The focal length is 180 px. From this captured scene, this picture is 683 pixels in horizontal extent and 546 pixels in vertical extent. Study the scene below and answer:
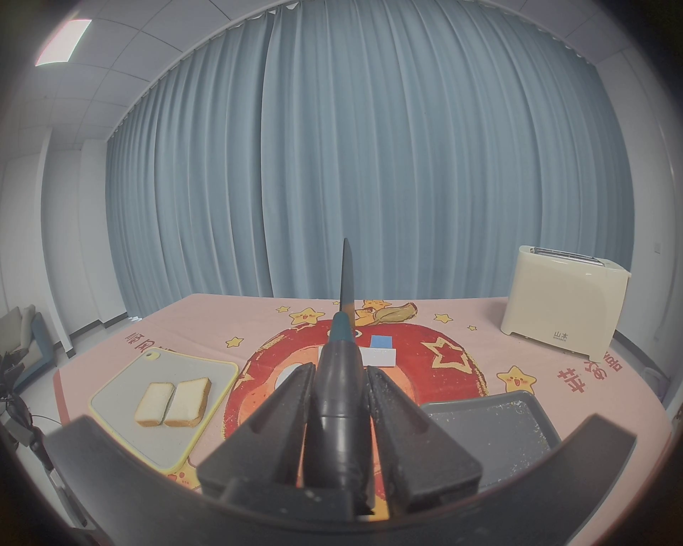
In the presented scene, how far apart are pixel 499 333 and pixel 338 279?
2.711ft

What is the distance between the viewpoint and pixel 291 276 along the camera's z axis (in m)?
1.07

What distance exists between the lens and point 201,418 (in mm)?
153

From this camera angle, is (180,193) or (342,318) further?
(180,193)

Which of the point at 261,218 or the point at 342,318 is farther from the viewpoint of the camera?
the point at 261,218

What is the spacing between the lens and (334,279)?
1.04 m

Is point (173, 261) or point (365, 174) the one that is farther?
point (173, 261)

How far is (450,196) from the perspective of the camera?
79.2 cm

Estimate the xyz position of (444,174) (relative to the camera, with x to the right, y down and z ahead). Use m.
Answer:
(0.503, -0.484, 0.771)

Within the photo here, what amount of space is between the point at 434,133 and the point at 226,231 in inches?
52.57

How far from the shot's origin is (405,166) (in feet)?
2.61

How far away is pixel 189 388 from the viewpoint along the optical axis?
0.19m

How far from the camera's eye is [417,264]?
0.91 metres

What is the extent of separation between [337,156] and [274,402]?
1.00 metres

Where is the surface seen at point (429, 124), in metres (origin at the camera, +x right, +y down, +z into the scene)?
(0.436, -0.741, 0.709)

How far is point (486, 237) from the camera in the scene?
0.81m

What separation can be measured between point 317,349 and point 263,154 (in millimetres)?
1036
